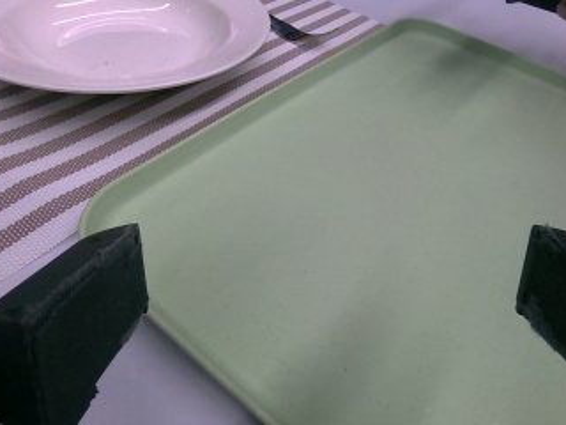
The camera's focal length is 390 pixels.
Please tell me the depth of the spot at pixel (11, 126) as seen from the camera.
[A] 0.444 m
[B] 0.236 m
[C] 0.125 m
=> B
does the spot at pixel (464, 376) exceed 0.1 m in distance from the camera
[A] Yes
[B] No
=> A
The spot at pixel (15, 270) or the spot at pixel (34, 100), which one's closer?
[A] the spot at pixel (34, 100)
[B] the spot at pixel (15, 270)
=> B
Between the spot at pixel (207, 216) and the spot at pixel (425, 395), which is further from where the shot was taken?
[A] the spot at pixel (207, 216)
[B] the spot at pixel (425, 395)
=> A
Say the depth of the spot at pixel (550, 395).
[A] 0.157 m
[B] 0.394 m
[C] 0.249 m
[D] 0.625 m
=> A
